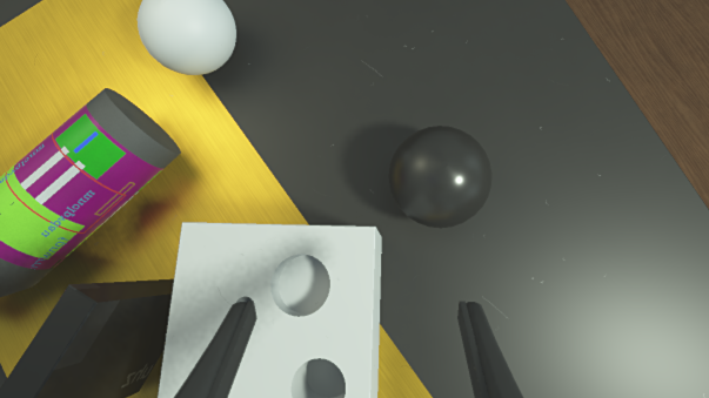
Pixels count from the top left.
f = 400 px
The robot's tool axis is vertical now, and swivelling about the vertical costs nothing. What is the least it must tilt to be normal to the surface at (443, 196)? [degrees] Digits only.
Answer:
34
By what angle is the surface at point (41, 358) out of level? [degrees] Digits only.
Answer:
0
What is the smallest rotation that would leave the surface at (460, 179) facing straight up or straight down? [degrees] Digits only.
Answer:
22
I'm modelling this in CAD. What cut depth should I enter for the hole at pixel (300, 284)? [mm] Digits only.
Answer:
14
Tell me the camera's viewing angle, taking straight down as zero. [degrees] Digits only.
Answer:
11
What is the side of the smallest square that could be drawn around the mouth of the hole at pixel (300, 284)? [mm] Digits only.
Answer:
31
